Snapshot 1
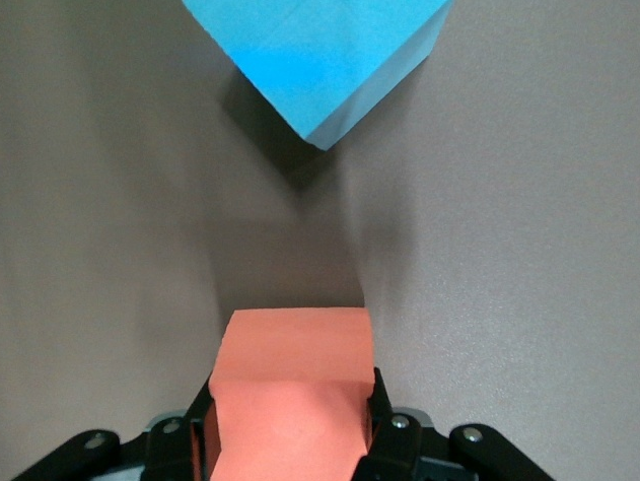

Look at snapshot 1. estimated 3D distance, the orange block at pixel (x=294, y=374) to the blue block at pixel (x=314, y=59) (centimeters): 10.1
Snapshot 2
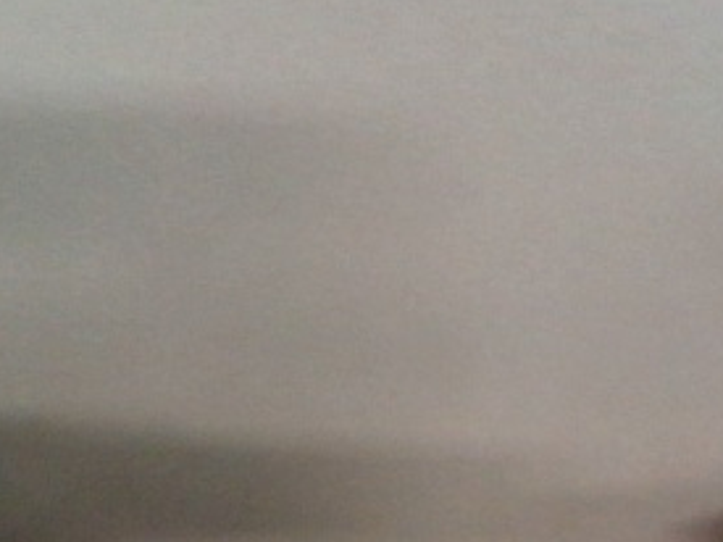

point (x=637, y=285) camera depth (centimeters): 25.9
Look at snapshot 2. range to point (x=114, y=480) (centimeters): 28.8
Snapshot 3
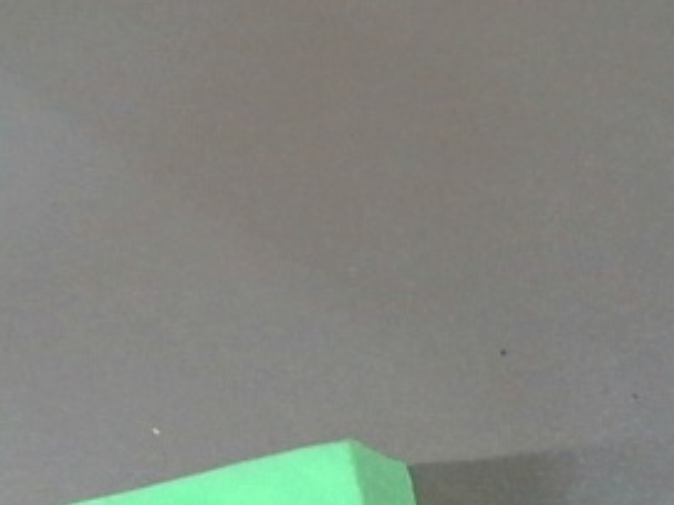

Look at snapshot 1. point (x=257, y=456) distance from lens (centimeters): 13.2
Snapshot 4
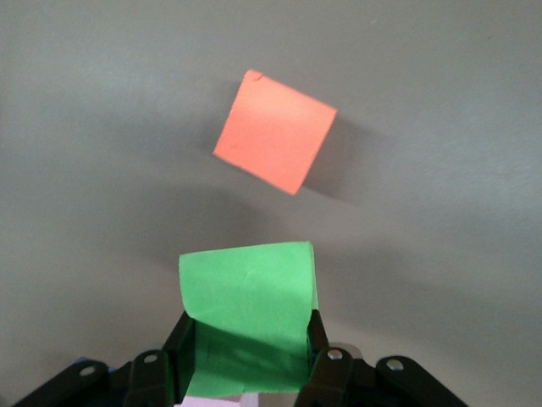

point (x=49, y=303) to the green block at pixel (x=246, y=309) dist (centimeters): 30.3
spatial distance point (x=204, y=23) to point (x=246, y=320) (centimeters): 23.6
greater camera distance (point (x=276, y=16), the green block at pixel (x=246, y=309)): point (x=276, y=16)
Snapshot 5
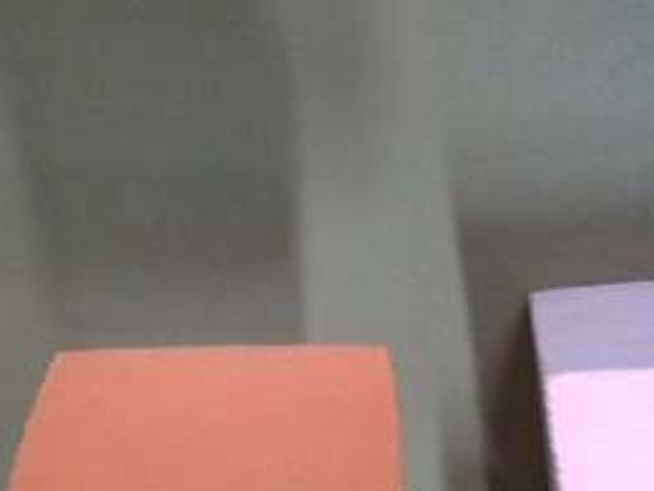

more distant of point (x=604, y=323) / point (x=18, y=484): point (x=604, y=323)
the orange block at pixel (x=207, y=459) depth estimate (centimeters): 14.7
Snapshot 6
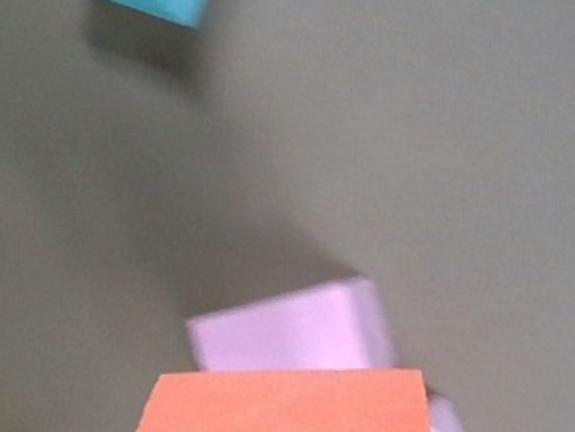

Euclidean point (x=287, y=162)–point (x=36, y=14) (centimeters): 14.8
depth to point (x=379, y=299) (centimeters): 34.0
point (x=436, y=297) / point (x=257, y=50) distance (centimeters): 13.9
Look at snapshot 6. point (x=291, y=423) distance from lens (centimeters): 15.6
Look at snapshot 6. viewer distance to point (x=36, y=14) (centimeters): 38.9
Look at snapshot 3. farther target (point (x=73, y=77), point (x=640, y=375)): point (x=73, y=77)
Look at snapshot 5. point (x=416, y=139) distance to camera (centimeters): 25.3
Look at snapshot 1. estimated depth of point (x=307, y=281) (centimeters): 19.0
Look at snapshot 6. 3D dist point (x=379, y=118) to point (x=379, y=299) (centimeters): 8.1
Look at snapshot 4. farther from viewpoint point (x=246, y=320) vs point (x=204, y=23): point (x=204, y=23)
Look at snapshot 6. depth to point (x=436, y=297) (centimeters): 33.4
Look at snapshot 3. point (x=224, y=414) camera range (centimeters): 21.8
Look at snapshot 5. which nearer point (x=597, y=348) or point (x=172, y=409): point (x=172, y=409)
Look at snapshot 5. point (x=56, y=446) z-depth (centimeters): 14.9
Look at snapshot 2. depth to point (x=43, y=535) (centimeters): 29.4
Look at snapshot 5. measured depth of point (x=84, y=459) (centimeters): 14.6
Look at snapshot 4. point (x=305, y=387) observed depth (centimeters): 9.1
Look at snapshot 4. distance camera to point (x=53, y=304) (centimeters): 33.5
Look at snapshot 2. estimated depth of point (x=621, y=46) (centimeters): 24.5
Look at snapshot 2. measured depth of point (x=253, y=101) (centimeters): 25.8
